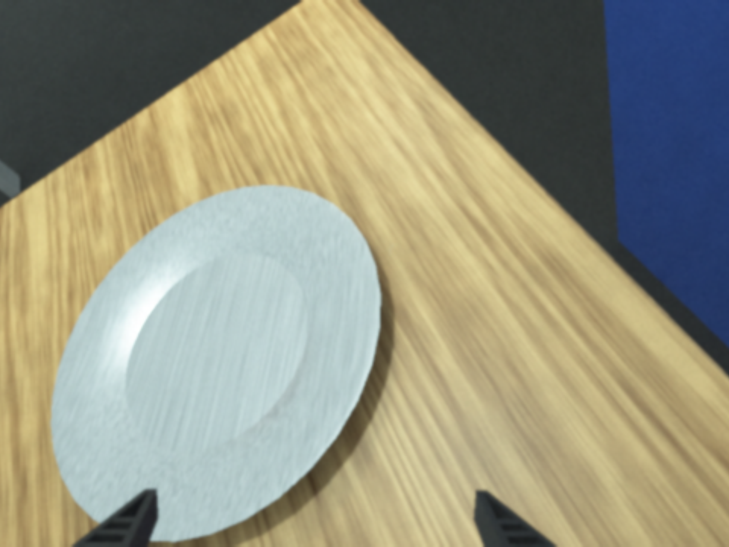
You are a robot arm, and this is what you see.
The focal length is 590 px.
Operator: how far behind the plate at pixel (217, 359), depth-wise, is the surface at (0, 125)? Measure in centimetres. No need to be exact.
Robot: 208
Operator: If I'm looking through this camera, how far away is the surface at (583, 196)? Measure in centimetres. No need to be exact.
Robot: 122
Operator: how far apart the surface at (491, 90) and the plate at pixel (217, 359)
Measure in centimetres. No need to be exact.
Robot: 127
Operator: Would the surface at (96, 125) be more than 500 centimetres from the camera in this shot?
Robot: no
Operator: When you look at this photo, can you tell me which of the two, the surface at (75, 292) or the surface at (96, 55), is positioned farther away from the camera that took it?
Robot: surface at (96, 55)
